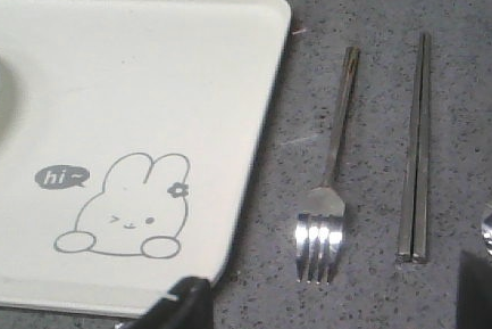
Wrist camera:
For the TCP to aim directly at the slim shiny metal utensil handle near 351,52, the required in-plane correction is 0.5 inches to the right and 0.2 inches up.
To line the gripper up with the plate near 109,167, it needs to move 5.2 inches to the left.
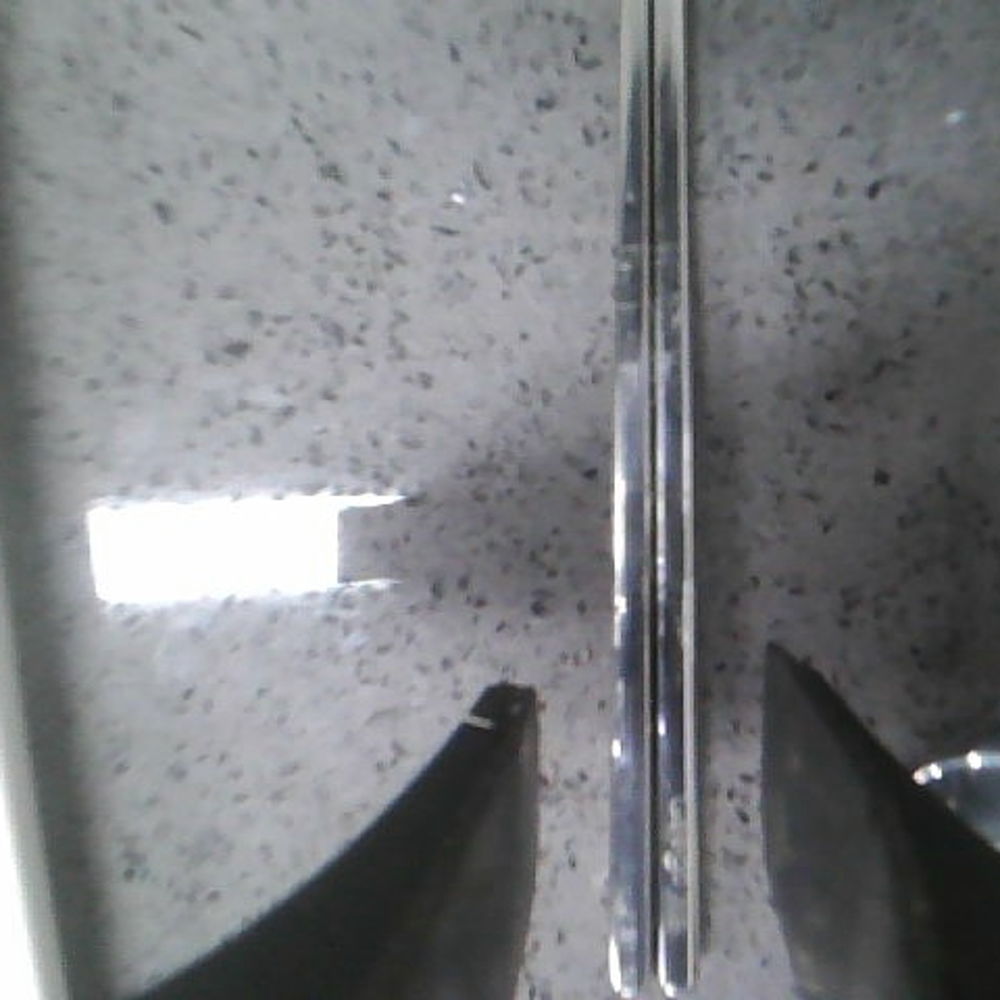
For the TCP to aim directly at the slim shiny metal utensil handle near 673,407, the required in-plane correction is 0.1 inches to the right and 1.1 inches up.
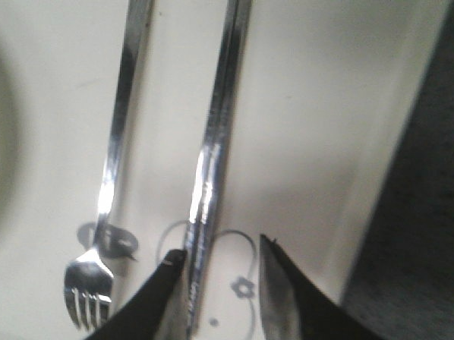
For the TCP to aim directly at the silver fork near 88,278, the required in-plane correction is 2.6 inches to the left and 1.6 inches down.
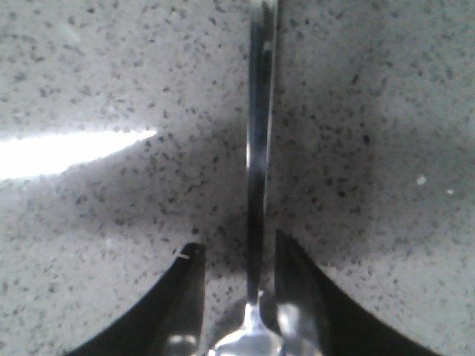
For the TCP to aim directly at the slim shiny metal utensil handle near 263,26, the required in-plane correction is 0.2 inches to the right and 2.8 inches up.
